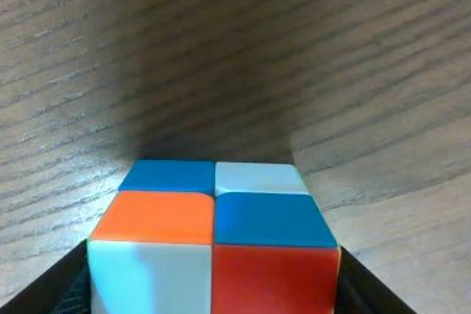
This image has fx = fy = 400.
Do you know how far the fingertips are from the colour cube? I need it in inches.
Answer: Approximately 1 inch
